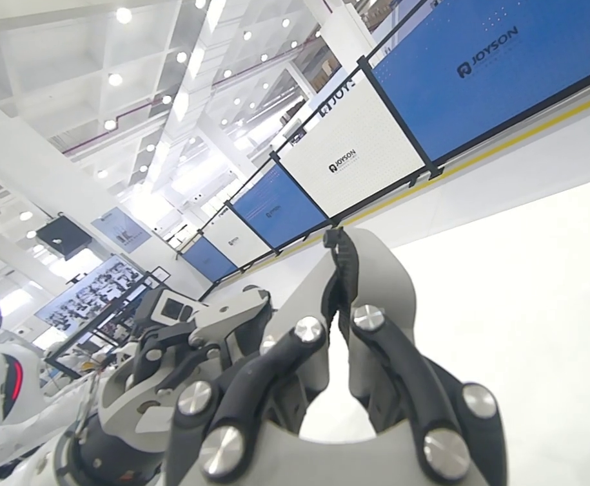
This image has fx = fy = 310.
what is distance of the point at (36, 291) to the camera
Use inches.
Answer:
approximately 220.9 in
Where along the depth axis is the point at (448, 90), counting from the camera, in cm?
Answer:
approximately 196.7 cm
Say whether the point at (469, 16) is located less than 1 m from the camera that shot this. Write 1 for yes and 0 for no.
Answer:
0
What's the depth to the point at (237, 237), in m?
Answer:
approximately 4.317 m
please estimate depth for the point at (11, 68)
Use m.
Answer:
approximately 5.151 m
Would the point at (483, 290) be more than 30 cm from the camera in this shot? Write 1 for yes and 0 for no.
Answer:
1
